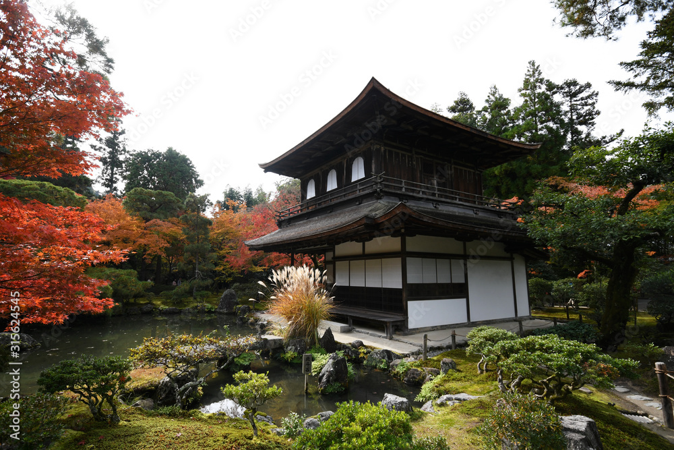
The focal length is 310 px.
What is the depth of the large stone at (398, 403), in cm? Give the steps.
Edge pixels: (381, 401), (412, 410)
True size ≈ 39.2 cm
Size in the image = √((412 - 381)² + (410 - 401)²) = 32 px
Depth = focal length × true size / size in the image = 310 × 39.2 / 32 = 379.8 cm
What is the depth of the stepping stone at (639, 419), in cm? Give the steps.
Edge pixels: (621, 414), (653, 420)
True size ≈ 39.1 cm
Size in the image = √((653 - 621)² + (420 - 414)²) = 33 px
Depth = focal length × true size / size in the image = 310 × 39.1 / 33 = 367.3 cm
